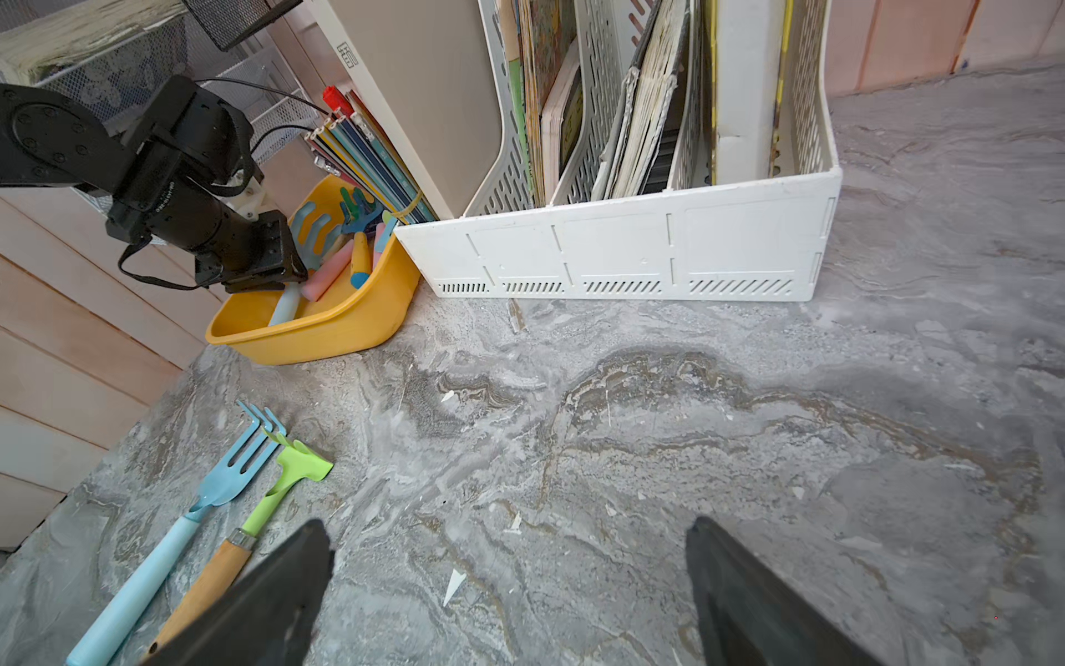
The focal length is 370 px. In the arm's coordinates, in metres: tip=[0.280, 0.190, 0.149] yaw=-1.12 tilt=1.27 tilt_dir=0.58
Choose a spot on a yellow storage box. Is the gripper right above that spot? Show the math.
Yellow storage box: pixel (341, 324)
Where the gripper would land: (621, 631)
Error right in the image ≈ -0.215 m
Error up in the image ≈ 0.228 m
Image right, in the arm's axes = (cos(yaw), sin(yaw)) = (cos(-1.12), sin(-1.12)) = (0.436, -0.900)
Image up, in the arm's axes = (-sin(yaw), cos(yaw)) = (0.900, 0.436)
Move = error right × image right + error up × image up = -0.215 × (0.436, -0.900) + 0.228 × (0.900, 0.436) = (0.111, 0.293) m
Target = tip + move = (0.280, 0.190) + (0.111, 0.293) = (0.391, 0.483) m
Distance to move = √(0.111² + 0.293²) = 0.313 m
Lined up (within 0.02 m)? 0.313 ≥ 0.02, so no
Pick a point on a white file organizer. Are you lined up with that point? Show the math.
White file organizer: pixel (726, 241)
Where the gripper would land: (621, 631)
Error right in the image ≈ 0.116 m
Error up in the image ≈ 0.177 m
Image right, in the arm's axes = (cos(yaw), sin(yaw)) = (cos(-1.12), sin(-1.12)) = (0.436, -0.900)
Image up, in the arm's axes = (-sin(yaw), cos(yaw)) = (0.900, 0.436)
Move = error right × image right + error up × image up = 0.116 × (0.436, -0.900) + 0.177 × (0.900, 0.436) = (0.210, -0.027) m
Target = tip + move = (0.280, 0.190) + (0.210, -0.027) = (0.490, 0.163) m
Distance to move = √(0.210² + (-0.027)²) = 0.212 m
Lined up (within 0.02 m)? 0.212 ≥ 0.02, so no
